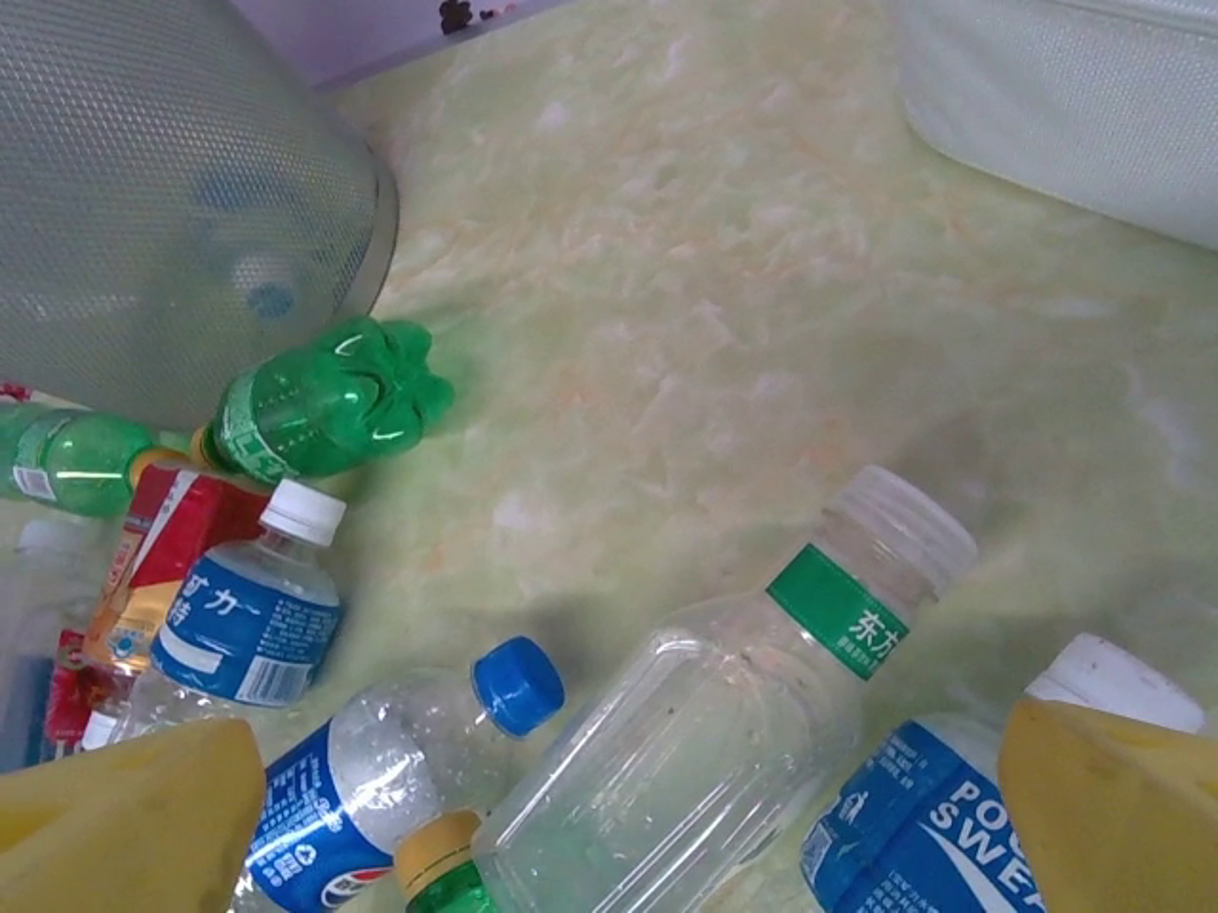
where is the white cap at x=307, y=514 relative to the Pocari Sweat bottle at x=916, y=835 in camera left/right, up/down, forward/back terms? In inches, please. left 7.6 in, up 2.3 in and forward 5.9 in
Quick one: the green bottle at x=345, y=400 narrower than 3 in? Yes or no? yes
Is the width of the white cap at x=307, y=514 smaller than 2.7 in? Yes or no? yes
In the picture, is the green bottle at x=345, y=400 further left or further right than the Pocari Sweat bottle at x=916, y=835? left
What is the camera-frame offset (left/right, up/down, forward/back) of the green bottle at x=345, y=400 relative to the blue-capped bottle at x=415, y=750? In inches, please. left 1.8 in, up 4.7 in and forward 2.5 in
